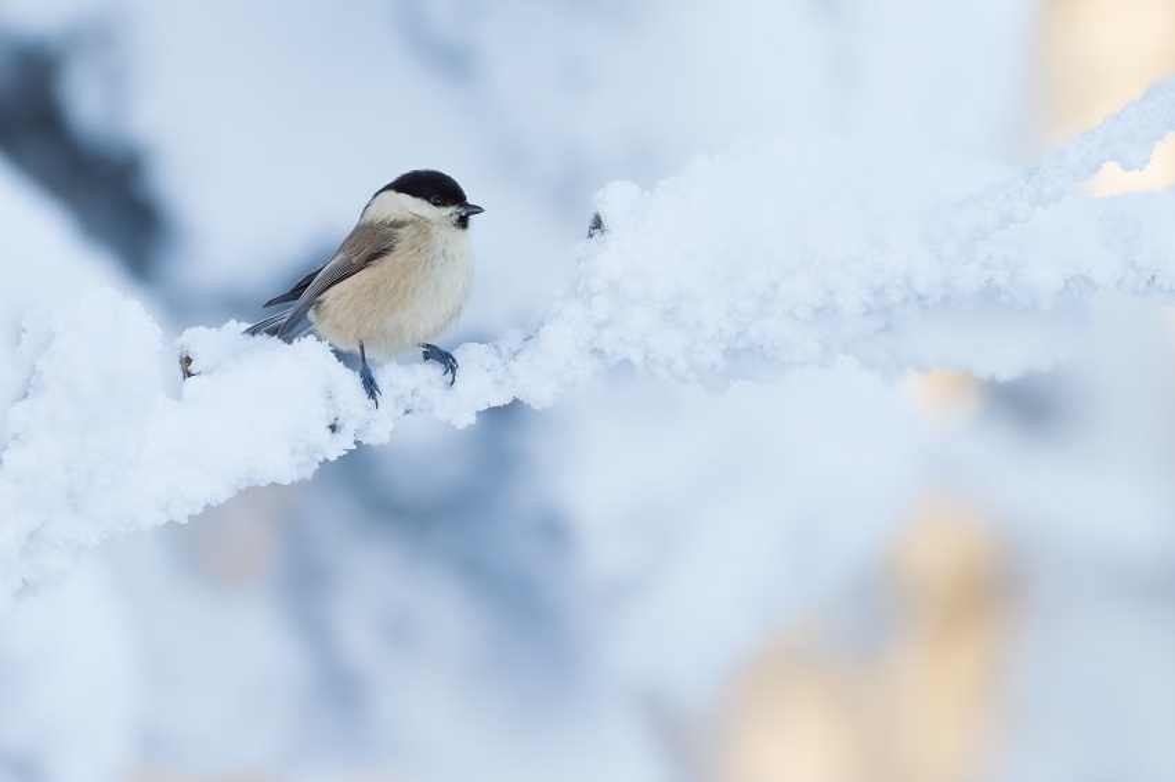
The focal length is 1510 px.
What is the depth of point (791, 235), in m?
0.46
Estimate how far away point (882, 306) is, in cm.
45.4
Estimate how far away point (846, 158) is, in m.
0.48
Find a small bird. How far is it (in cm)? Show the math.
Position in the image: (389, 278)
Edge pixels: (325, 339), (466, 201)
Apparent size = sqrt((466 - 325)^2 + (339 - 201)^2) = 197 px
Actual size ≈ 8.0 cm
Distance from the camera = focal length * actual size / apparent size = 1510 * 8.0 / 197 = 61.3 cm
